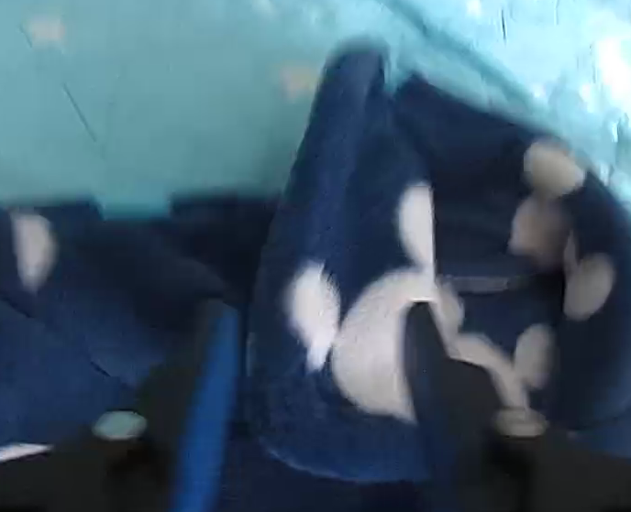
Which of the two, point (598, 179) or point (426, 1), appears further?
point (426, 1)

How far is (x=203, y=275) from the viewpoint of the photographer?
6.19 inches

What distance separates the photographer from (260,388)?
13.3 cm

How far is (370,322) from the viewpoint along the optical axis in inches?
6.06

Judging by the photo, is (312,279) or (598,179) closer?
(312,279)

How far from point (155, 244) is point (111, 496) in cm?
9.4

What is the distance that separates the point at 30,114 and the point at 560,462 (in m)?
0.198

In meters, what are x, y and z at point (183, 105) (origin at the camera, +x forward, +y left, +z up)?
(0.219, 0.054, 0.060)

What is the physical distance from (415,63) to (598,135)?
202 millimetres

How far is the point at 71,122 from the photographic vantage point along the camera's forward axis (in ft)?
0.628

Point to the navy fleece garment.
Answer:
(433, 260)

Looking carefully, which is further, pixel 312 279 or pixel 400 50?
pixel 400 50

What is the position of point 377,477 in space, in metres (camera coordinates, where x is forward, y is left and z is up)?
(0.136, -0.016, -0.057)

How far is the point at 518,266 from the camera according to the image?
0.763ft

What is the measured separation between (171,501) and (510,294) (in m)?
0.186

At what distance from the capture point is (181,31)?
0.861ft

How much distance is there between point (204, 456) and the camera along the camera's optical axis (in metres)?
0.087

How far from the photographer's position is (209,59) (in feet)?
0.822
